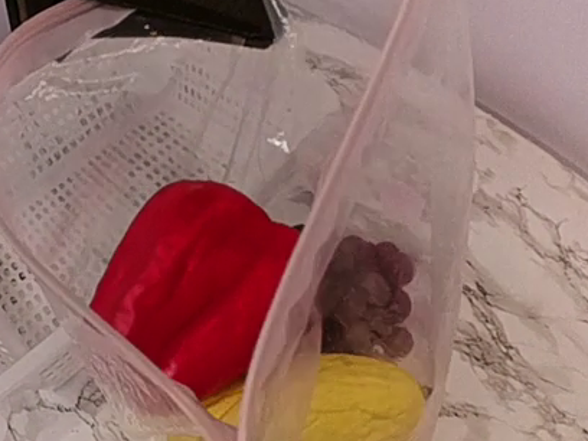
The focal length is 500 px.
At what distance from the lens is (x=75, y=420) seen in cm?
32.4

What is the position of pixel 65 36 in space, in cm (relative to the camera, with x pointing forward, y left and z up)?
(14.5, 7.5, 6.2)

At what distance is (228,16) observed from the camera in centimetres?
15.6

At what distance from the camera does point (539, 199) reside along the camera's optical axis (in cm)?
44.5

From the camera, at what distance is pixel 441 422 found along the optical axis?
1.073ft

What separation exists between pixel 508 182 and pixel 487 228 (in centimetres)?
6.4

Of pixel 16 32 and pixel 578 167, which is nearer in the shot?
pixel 16 32

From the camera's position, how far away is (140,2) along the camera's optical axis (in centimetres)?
14.6

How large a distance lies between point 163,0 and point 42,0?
1.85 inches

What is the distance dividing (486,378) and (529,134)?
0.298m

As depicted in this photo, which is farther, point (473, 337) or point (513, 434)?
point (473, 337)

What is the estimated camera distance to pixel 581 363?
348 mm

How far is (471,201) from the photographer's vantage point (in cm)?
44.3

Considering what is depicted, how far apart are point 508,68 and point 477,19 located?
0.061 meters

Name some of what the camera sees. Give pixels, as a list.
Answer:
- pink zipper [356,179]
- red bell pepper [192,274]

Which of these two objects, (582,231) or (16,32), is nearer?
(16,32)

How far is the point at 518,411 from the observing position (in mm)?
329

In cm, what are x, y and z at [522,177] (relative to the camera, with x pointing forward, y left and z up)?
(46.2, -22.9, 4.2)
